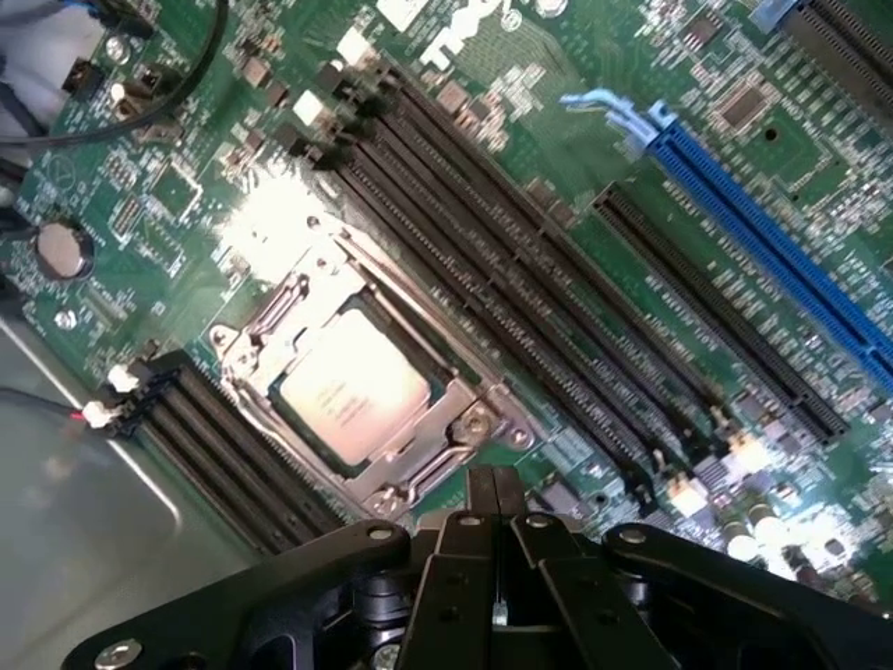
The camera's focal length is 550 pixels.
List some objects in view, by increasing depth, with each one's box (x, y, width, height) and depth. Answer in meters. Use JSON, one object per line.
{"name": "black memory slot", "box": [781, 0, 112, 133], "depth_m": 0.123}
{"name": "blue expansion slot", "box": [562, 89, 331, 305], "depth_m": 0.137}
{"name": "black expansion slot", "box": [594, 184, 254, 260], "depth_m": 0.142}
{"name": "black memory slot", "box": [382, 78, 341, 356], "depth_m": 0.155}
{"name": "black expansion slot", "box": [360, 84, 366, 377], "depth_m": 0.158}
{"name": "black memory slot", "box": [354, 128, 326, 337], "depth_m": 0.162}
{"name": "black memory slot", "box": [317, 156, 339, 359], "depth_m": 0.168}
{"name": "green motherboard", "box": [0, 0, 893, 604], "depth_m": 0.189}
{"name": "black expansion slot", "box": [119, 352, 224, 202], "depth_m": 0.203}

